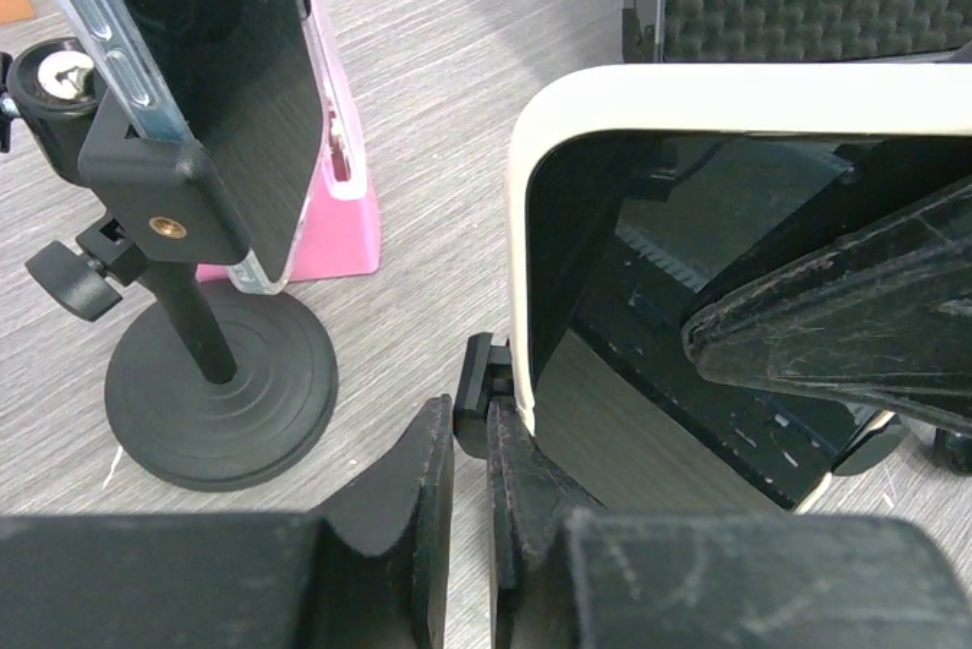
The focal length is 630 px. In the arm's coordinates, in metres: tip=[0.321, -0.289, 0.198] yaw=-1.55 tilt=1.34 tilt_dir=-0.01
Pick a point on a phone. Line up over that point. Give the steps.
Phone: at (202, 55)
Spot straight below the gripper: (463, 416)
Error right in the image ≈ -0.061 m
Error up in the image ≈ 0.057 m
Image right, in the arm's axes = (cos(yaw), sin(yaw)) = (cos(-1.55), sin(-1.55)) = (0.021, -1.000)
Image up, in the arm's axes = (-sin(yaw), cos(yaw)) = (1.000, 0.021)
Move = error right * image right + error up * image up = -0.061 * (0.021, -1.000) + 0.057 * (1.000, 0.021) = (0.056, 0.062) m
Target = tip + move = (0.321, -0.289) + (0.056, 0.062) = (0.377, -0.227) m
Length of the move = sqrt(0.056^2 + 0.062^2) = 0.084 m
Lined up before the move (within 0.02 m)? 0.084 >= 0.02, so no
